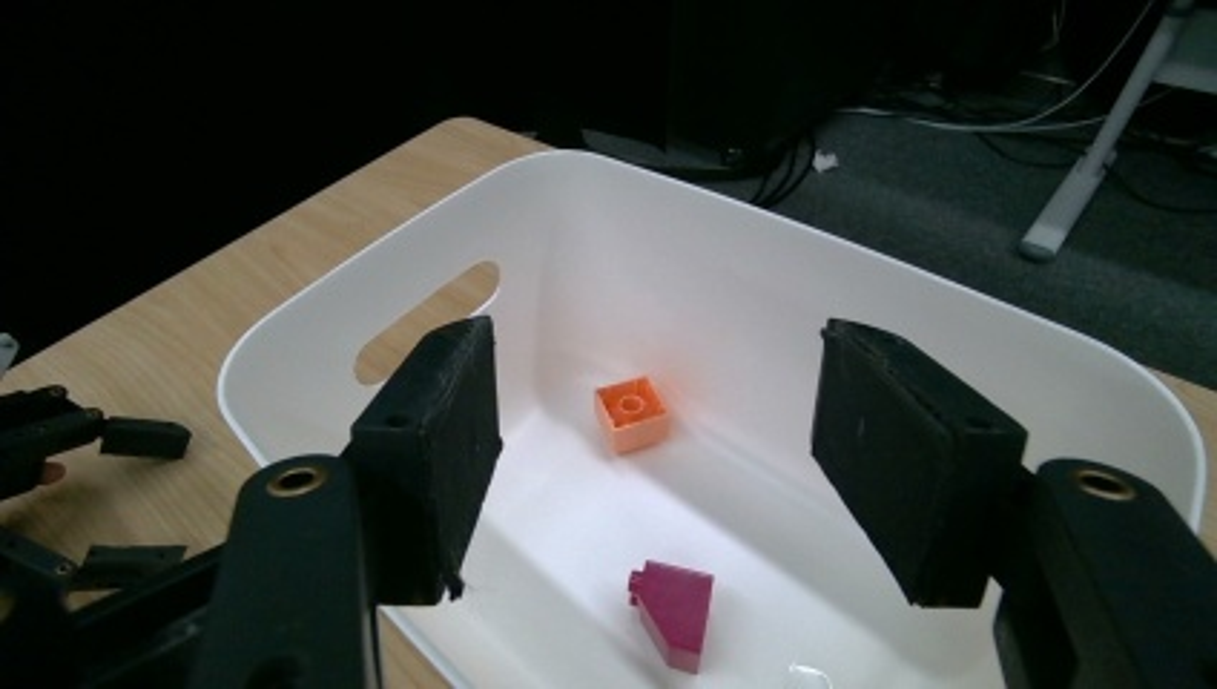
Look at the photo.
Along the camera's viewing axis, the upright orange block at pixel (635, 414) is 12.9 in out.
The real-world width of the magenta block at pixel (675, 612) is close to 1.1 in.
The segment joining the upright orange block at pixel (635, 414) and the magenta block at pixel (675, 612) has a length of 4.2 in.
